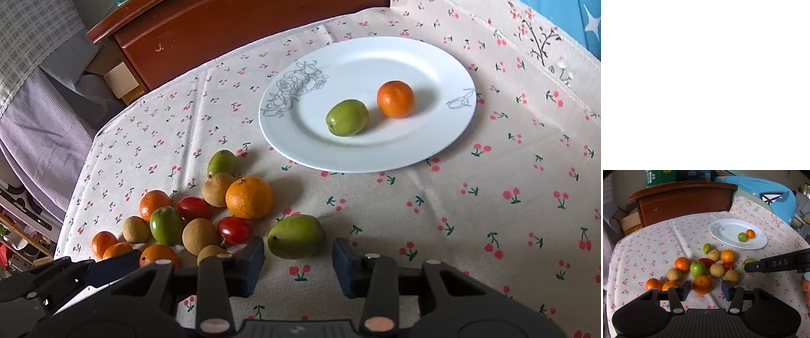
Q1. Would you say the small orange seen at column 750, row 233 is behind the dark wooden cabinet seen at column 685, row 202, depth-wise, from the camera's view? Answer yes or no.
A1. no

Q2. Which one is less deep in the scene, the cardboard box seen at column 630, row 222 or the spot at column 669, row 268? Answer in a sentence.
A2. The cardboard box seen at column 630, row 222 and the spot at column 669, row 268 differ in depth, and the closer of them is the spot at column 669, row 268.

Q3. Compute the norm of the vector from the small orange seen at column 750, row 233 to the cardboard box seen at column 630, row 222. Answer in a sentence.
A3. The 3D distance between the small orange seen at column 750, row 233 and the cardboard box seen at column 630, row 222 comes to 0.554 m.

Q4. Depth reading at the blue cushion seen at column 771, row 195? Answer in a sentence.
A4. The blue cushion seen at column 771, row 195 is at a depth of 0.251 m.

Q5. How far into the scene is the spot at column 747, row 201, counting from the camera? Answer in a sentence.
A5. The spot at column 747, row 201 lies at roughly 0.359 m from the camera.

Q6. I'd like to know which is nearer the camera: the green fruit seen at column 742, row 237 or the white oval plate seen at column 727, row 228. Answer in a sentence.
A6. Of the green fruit seen at column 742, row 237 and the white oval plate seen at column 727, row 228, the shallower in depth is the green fruit.

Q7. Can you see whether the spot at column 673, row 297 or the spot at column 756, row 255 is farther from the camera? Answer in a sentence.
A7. As for the spot at column 673, row 297 and the spot at column 756, row 255, the farther away is the spot at column 756, row 255.

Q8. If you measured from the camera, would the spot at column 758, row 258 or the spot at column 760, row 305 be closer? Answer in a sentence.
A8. Of the spot at column 758, row 258 and the spot at column 760, row 305, nearest the camera position is the spot at column 760, row 305.

